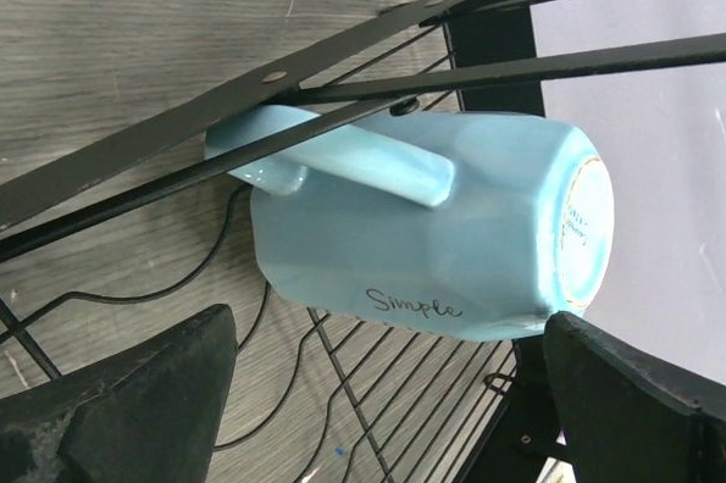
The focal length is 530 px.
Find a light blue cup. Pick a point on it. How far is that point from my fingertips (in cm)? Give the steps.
Where the fingertips would meet: pixel (387, 321), depth: about 14.9 cm
Light blue cup: pixel (432, 215), depth: about 14.9 cm
Forward = object depth - fingertip depth = 14.9 - 14.9 = 0.0 cm
Right of the fingertips: about 1.3 cm
Down from the fingertips: about -3.0 cm
Total distance = sqrt(forward^2 + right^2 + down^2) = sqrt(0.0^2 + 1.3^2 + (-3.0)^2) = 3.3 cm
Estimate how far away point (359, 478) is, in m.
0.304
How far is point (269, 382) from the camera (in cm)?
24.5
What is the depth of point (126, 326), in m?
0.190
